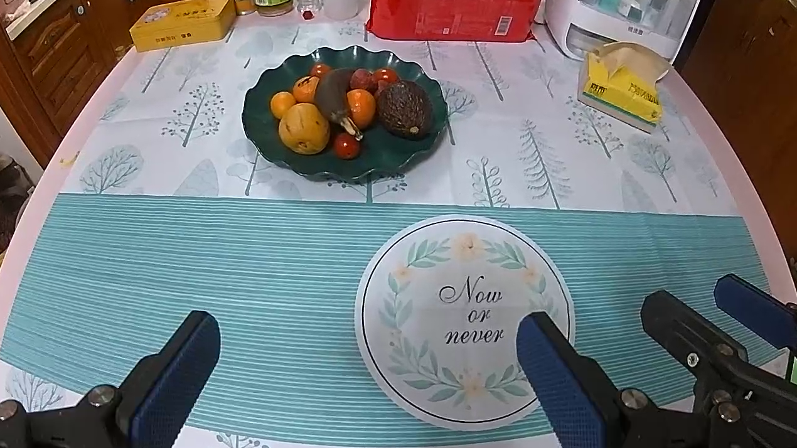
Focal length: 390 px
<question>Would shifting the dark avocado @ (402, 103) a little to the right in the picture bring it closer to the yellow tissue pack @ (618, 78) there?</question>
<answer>Yes</answer>
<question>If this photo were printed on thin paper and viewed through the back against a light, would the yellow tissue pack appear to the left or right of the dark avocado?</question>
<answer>Left</answer>
